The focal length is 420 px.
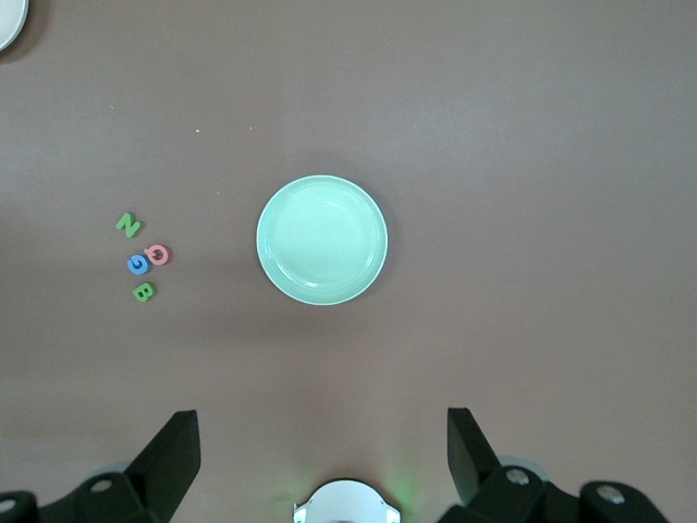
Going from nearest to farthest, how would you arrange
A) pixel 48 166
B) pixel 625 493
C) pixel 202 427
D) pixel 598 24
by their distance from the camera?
pixel 625 493, pixel 598 24, pixel 48 166, pixel 202 427

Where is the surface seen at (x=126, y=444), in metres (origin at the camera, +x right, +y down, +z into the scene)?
(-0.396, 0.320, 0.739)

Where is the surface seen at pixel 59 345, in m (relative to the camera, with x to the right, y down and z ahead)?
(-0.496, 0.141, 0.710)

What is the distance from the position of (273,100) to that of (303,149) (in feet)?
0.273

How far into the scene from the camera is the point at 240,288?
679 mm

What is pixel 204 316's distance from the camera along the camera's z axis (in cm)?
69.1

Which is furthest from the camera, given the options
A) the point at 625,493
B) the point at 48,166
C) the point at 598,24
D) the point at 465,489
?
the point at 48,166

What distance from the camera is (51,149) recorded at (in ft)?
2.128

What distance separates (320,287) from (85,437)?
0.508m

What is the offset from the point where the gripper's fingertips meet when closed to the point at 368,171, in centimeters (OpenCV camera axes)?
(3.8, -19.9, 47.7)

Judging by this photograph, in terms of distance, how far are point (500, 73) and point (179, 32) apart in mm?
473

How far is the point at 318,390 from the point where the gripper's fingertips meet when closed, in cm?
56.8

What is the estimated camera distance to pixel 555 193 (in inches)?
25.07

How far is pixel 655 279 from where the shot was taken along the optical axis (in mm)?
655

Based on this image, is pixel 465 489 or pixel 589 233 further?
pixel 589 233

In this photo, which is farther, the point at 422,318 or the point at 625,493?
the point at 422,318

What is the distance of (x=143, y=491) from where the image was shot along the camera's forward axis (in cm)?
11.2

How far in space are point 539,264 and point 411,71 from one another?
0.353 meters

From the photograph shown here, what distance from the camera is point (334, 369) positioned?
701 mm

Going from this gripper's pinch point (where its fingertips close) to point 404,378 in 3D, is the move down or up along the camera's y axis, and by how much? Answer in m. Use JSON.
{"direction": "down", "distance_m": 0.132}

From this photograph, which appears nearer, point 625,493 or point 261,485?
point 625,493

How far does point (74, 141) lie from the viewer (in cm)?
64.5

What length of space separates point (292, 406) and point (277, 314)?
0.165 m

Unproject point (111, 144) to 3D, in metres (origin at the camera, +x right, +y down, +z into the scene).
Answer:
(-0.369, -0.183, 0.644)

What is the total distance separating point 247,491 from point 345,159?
0.604 m

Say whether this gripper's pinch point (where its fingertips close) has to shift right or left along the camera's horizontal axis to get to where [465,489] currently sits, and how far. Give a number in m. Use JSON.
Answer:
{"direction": "right", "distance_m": 0.045}

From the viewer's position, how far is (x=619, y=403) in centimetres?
69.6
